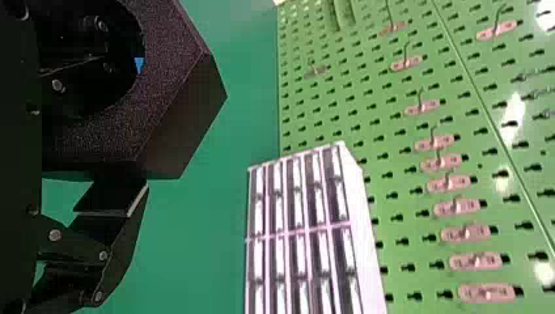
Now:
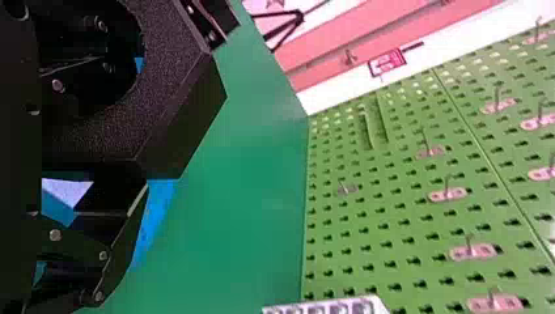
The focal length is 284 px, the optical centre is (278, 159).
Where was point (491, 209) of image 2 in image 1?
[441, 71]
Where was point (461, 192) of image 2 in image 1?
[418, 60]
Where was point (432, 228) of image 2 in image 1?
[392, 93]
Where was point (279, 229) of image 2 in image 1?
[256, 108]
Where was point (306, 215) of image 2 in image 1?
[281, 99]
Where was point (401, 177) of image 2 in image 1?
[366, 53]
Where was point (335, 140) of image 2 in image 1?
[304, 27]
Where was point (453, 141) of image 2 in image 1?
[415, 14]
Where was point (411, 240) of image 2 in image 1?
[374, 105]
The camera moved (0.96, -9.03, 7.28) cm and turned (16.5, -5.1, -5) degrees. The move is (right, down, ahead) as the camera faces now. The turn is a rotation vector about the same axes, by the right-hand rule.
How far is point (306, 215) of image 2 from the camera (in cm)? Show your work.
Same point in image 1: (281, 99)
Lens distortion: small
With the camera's turn undone = (281, 99) rotated by (-16.5, 5.1, 5) degrees = (308, 183)
Shift in y = 183 - 215 = -32 px
Pixels from centre = 183 - 159 = 24 px
Depth = (focal length · move down - pixels from centre · move ahead) / shift = (284 · (-9.03) - 24 · 7.28) / (-32) = (-2564.52 - 174.72) / (-32) = -2739.24 / (-32) = 85.6 cm
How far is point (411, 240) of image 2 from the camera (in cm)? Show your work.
Same point in image 1: (374, 105)
Lens distortion: small
With the camera's turn undone = (374, 105) rotated by (-16.5, 5.1, 5) degrees = (403, 197)
Shift in y = 197 - 240 = -43 px
Pixels from centre = 197 - 159 = 38 px
Depth = (focal length · move down - pixels from centre · move ahead) / shift = (284 · (-9.03) - 38 · 7.28) / (-43) = (-2564.52 - 276.64) / (-43) = -2841.16 / (-43) = 66.1 cm
